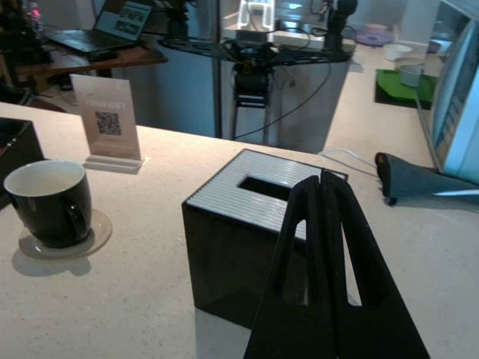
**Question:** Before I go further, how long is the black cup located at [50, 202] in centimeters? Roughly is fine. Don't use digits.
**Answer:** Twelve centimetres.

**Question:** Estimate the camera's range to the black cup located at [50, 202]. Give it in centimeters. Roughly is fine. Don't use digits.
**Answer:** Forty-five centimetres.

